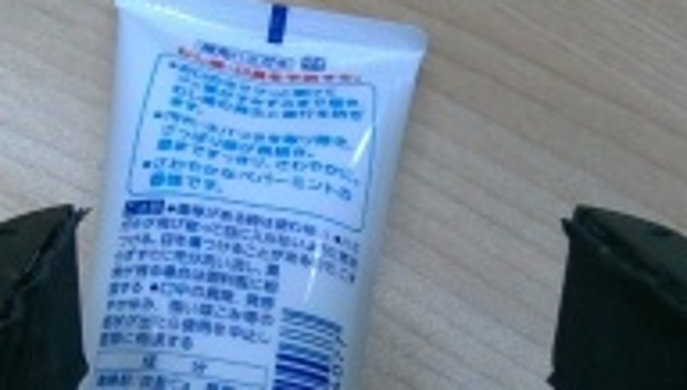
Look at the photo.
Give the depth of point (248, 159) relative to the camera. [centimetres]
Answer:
13.1 centimetres.
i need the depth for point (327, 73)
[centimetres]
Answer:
14.7 centimetres.
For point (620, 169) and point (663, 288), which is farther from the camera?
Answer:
Point (620, 169).
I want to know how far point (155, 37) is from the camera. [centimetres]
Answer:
14.4 centimetres.
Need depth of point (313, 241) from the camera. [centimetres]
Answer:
12.4 centimetres.
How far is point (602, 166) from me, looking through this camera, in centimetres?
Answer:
16.4 centimetres.
